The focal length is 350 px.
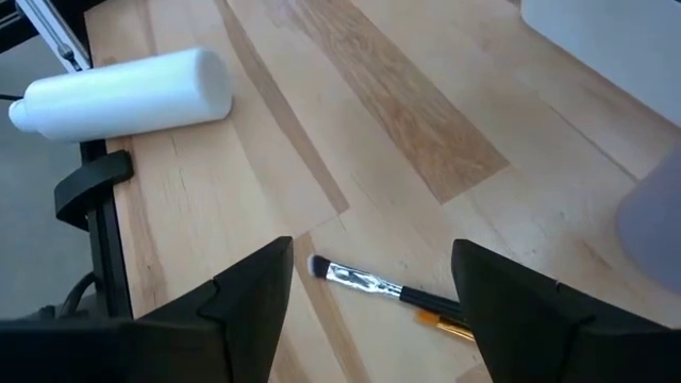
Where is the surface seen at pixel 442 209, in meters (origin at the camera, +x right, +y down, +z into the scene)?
(0.056, 0.009, 0.190)

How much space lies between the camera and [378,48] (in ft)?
0.841

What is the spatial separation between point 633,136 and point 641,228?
68 mm

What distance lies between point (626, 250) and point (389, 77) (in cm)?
16.8

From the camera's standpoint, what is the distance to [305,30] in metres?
0.283

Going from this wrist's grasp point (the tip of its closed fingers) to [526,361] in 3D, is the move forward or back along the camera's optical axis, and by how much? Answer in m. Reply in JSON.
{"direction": "back", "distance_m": 0.039}

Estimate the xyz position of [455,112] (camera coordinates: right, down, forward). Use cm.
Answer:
(7.3, -5.1, 21.7)

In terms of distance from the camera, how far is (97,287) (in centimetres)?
21.1

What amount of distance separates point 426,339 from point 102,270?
20.0cm

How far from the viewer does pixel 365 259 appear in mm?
186

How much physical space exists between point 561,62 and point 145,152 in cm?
29.5

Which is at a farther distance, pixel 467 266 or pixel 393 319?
pixel 393 319

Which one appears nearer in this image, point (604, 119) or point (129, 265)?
point (604, 119)

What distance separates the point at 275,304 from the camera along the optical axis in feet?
0.284

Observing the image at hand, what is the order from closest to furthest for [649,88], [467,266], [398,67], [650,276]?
[467,266] → [650,276] → [649,88] → [398,67]

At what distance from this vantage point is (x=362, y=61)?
0.832 ft

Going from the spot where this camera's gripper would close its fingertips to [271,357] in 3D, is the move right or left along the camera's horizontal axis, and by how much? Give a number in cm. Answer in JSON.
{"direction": "left", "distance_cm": 2.8}

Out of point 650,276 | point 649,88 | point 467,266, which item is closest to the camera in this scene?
point 467,266

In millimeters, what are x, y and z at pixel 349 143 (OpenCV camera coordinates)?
(6, -32, 222)

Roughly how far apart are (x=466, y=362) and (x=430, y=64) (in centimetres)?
18.6

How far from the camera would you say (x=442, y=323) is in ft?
0.527

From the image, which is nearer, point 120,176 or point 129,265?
point 129,265

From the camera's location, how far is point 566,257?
165 mm

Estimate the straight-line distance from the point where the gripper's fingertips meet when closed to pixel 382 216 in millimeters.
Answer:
87

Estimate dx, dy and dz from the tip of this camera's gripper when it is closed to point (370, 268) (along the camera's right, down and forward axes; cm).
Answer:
(0.6, 2.2, 7.4)

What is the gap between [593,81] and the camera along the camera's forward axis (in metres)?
0.206

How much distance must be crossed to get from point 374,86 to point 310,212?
0.101m
